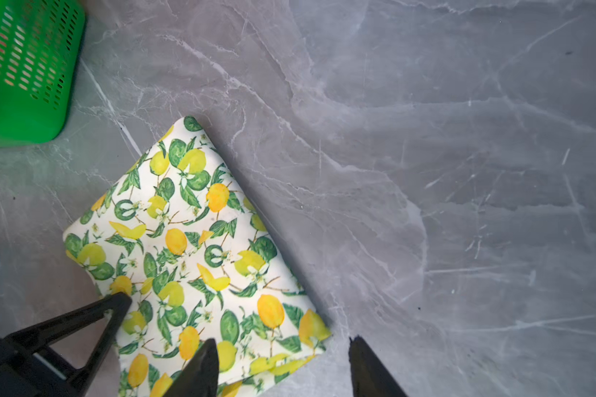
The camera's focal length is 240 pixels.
horizontal and vertical TCP correction for the green perforated basket near (20, 75):
294mm left / 94mm up
the green perforated basket near (20, 75) distance along gripper axis:
238mm
